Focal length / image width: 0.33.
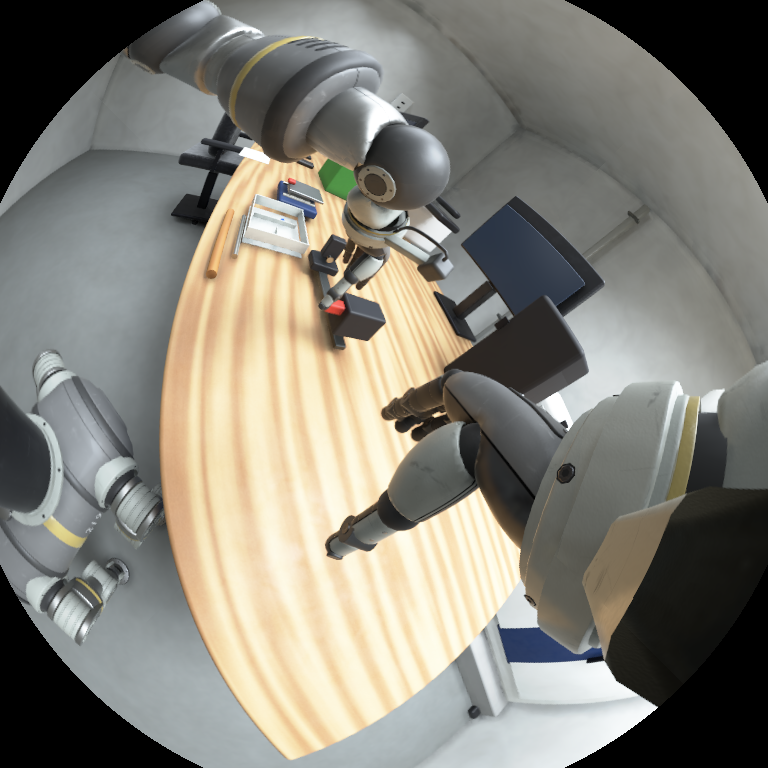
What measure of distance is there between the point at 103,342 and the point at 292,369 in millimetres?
1139

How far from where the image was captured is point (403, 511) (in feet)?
0.265

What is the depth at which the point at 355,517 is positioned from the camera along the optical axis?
0.101m

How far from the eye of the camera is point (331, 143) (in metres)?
0.117

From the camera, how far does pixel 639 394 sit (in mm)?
31

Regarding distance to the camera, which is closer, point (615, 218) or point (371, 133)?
point (371, 133)

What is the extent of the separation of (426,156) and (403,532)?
0.464m

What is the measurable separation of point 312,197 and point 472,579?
1115mm

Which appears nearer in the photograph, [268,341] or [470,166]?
[268,341]

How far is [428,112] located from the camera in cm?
193.2

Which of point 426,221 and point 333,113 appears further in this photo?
point 426,221

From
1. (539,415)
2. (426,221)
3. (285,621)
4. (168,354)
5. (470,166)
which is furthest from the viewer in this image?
(470,166)

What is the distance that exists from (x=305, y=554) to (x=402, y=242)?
1.196 feet

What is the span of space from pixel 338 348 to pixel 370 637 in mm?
486

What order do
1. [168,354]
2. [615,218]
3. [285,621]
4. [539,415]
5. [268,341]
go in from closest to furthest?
[539,415]
[285,621]
[168,354]
[268,341]
[615,218]

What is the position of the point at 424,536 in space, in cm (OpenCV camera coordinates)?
(7.1, 26.7, 38.9)

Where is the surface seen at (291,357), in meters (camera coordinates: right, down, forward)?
(-0.156, -0.045, 0.410)

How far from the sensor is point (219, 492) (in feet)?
0.784

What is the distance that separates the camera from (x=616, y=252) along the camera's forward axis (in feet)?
5.222

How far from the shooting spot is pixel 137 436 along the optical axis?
0.637 metres

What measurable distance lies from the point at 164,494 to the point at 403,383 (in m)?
0.493

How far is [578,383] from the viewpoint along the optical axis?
6.567 ft

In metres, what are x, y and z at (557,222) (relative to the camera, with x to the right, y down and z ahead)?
(2.001, -1.862, 2.052)
